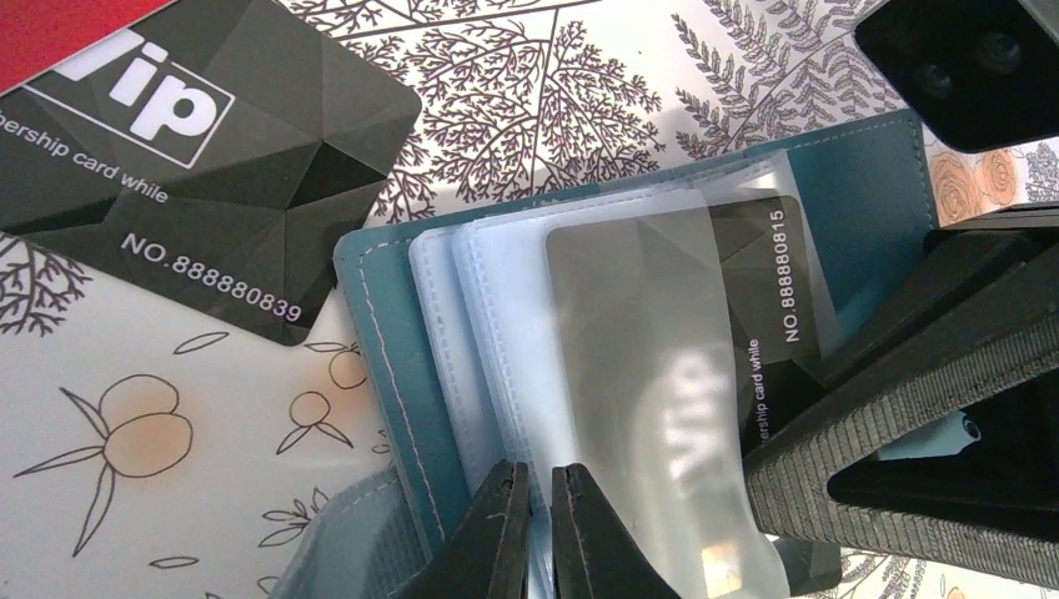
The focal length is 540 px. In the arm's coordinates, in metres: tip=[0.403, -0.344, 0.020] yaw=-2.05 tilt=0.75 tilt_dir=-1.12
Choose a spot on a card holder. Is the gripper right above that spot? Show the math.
Card holder: at (387, 362)
Spot straight below the gripper: (538, 491)
Error right in the image ≈ -0.026 m
Error up in the image ≈ 0.022 m
Image right, in the arm's axes = (cos(yaw), sin(yaw)) = (cos(-2.05), sin(-2.05)) = (-0.461, -0.887)
Image up, in the arm's axes = (-sin(yaw), cos(yaw)) = (0.887, -0.461)
Move = error right × image right + error up × image up = -0.026 × (-0.461, -0.887) + 0.022 × (0.887, -0.461) = (0.032, 0.013) m
Target = tip + move = (0.403, -0.344) + (0.032, 0.013) = (0.435, -0.331) m
Length of the move = √(0.032² + 0.013²) = 0.035 m
Lined up (within 0.02 m)? 0.035 ≥ 0.02, so no
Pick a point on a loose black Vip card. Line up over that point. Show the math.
Loose black Vip card: at (212, 162)
Spot straight below the gripper: (538, 491)
Error right in the image ≈ -0.055 m
Error up in the image ≈ 0.055 m
Image right, in the arm's axes = (cos(yaw), sin(yaw)) = (cos(-2.05), sin(-2.05)) = (-0.461, -0.887)
Image up, in the arm's axes = (-sin(yaw), cos(yaw)) = (0.887, -0.461)
Move = error right × image right + error up × image up = -0.055 × (-0.461, -0.887) + 0.055 × (0.887, -0.461) = (0.074, 0.023) m
Target = tip + move = (0.403, -0.344) + (0.074, 0.023) = (0.477, -0.321) m
Length of the move = √(0.074² + 0.023²) = 0.077 m
Lined up before moving (within 0.02 m)? 0.077 ≥ 0.02, so no
